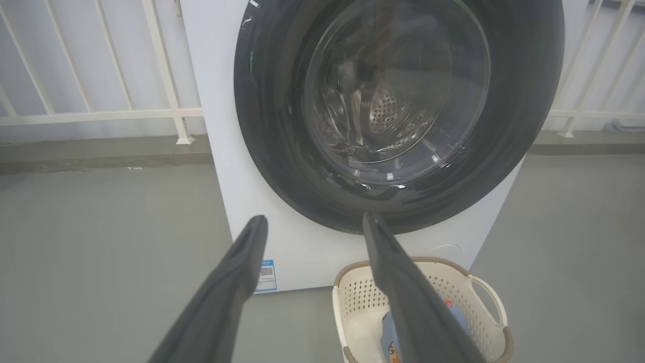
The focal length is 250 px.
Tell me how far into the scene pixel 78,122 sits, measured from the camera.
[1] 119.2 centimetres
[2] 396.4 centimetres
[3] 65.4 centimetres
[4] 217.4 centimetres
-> [1] 119.2 centimetres
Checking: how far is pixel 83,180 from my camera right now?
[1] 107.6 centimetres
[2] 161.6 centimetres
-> [1] 107.6 centimetres
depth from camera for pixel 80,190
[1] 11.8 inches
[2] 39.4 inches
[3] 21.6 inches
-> [2] 39.4 inches
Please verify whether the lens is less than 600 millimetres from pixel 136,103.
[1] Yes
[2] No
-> [2] No
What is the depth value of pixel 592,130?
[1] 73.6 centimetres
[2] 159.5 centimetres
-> [2] 159.5 centimetres
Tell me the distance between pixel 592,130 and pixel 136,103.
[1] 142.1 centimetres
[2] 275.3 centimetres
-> [2] 275.3 centimetres
